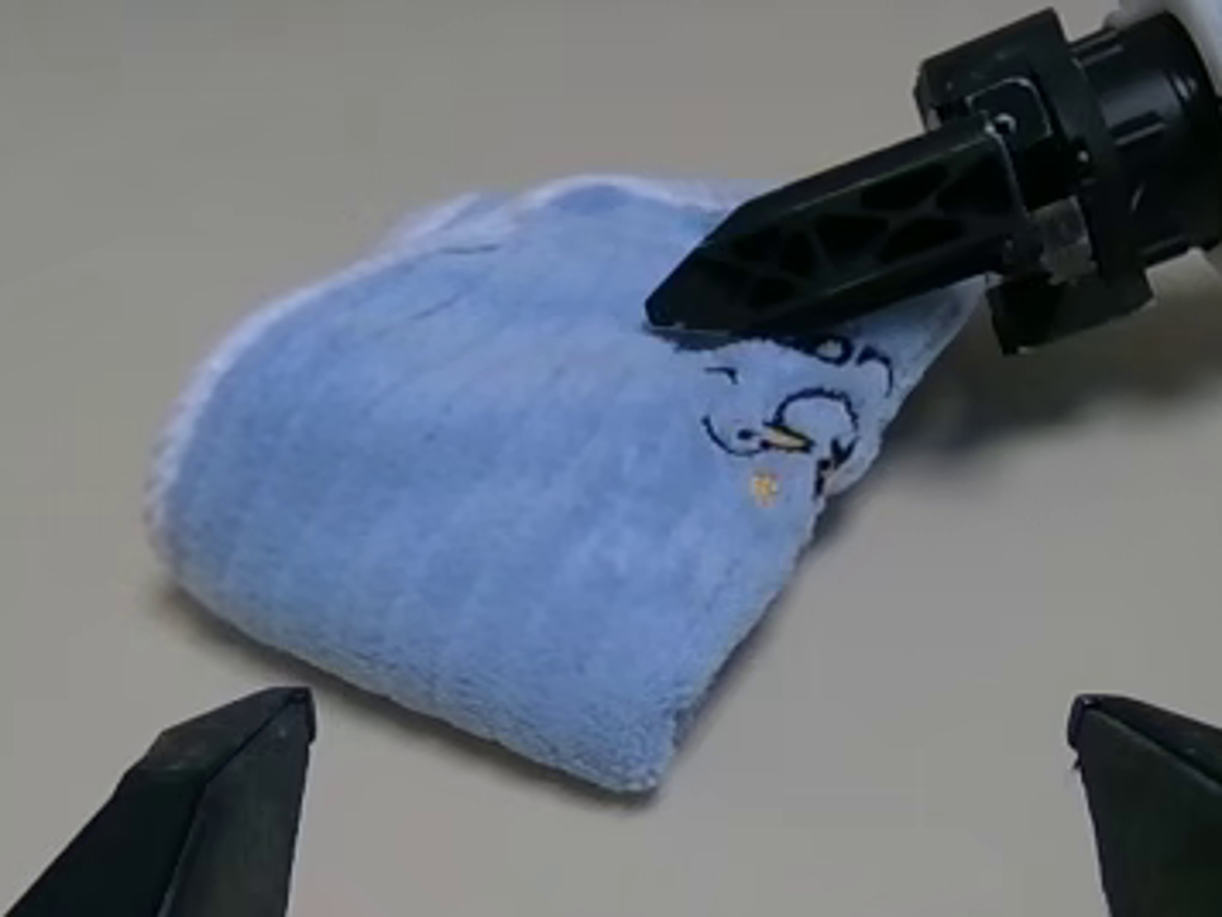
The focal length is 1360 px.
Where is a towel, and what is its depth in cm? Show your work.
Pixel: (513, 506)
Edge pixels: (262, 309), (802, 548)
Span in pixels = √((802 - 262)² + (548 - 309)²) = 591 px
True span ≈ 12.0 cm
Distance = focal length · true span / span in pixels = 1360 · 12.0 / 591 = 27.6 cm
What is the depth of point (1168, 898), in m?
0.10
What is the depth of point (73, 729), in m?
0.26
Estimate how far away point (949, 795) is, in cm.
23.8
